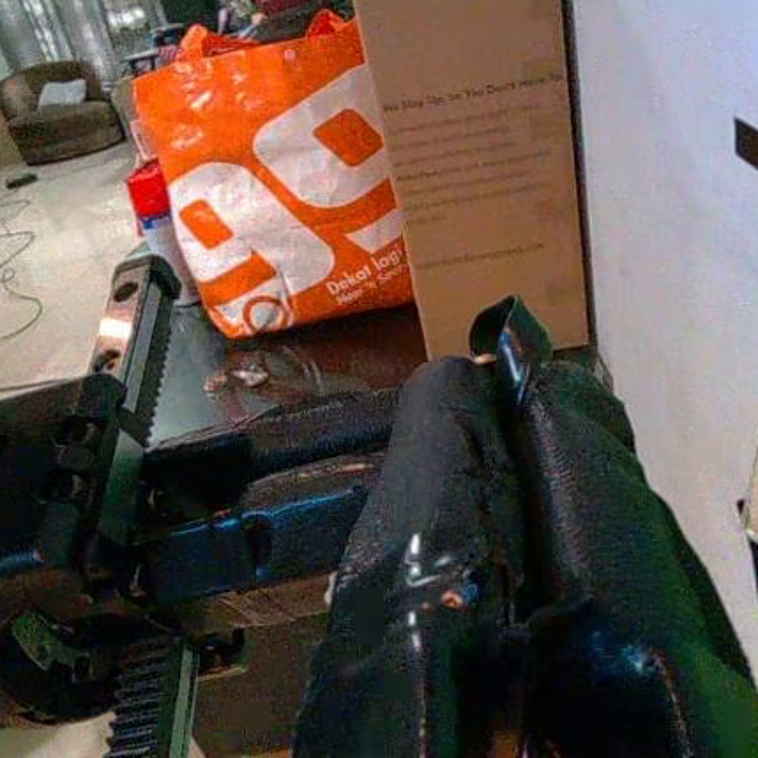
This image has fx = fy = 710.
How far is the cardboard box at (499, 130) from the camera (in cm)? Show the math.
True size ≈ 15.7 cm
Edges: (385, 141), (572, 123)
Size in pixels = √((572 − 385)² + (141 − 123)²) = 188 px
Distance = focal length × true size ÷ size in pixels = 710 × 15.7 ÷ 188 = 59.3 cm
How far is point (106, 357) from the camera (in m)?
0.14
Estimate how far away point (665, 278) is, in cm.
44.7
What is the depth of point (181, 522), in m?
0.12
